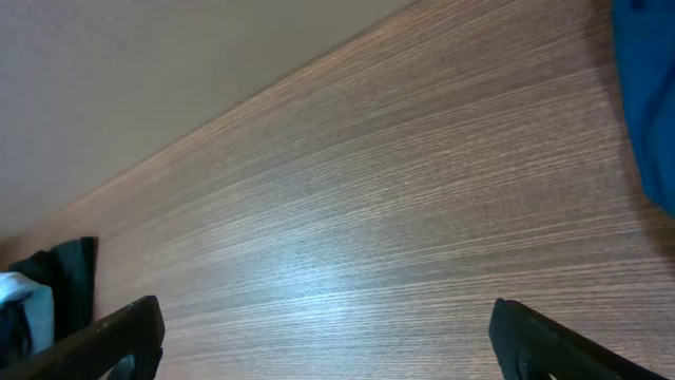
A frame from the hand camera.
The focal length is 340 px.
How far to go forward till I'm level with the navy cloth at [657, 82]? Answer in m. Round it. Still 0.13 meters.
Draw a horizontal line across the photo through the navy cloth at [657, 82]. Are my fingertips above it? No.
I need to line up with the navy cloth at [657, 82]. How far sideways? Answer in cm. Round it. Probably 18 centimeters right.
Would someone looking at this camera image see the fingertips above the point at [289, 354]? Yes.
